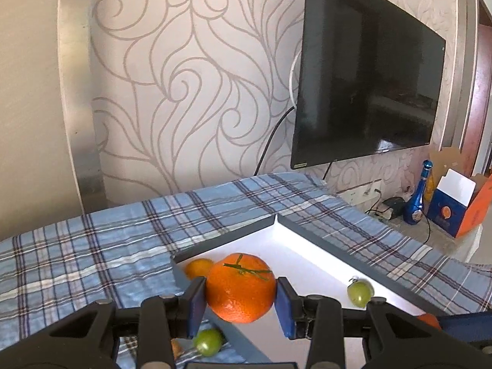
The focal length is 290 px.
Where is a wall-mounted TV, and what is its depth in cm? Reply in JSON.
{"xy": [365, 75], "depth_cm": 70.6}
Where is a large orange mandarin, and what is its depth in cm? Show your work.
Location: (241, 288)
Endpoints: (241, 253), (241, 323)
Size in the image = 323 - 253 = 70 px
Physical size ~ 3.5 cm
Depth = focal length * physical size / size in the image = 290 * 3.5 / 70 = 14.5 cm
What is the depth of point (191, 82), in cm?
56.2
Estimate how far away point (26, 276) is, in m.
0.318
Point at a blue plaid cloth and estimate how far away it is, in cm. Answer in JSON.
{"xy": [81, 252], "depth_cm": 37.4}
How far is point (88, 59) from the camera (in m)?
0.379
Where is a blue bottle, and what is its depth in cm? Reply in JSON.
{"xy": [418, 198], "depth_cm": 114.6}
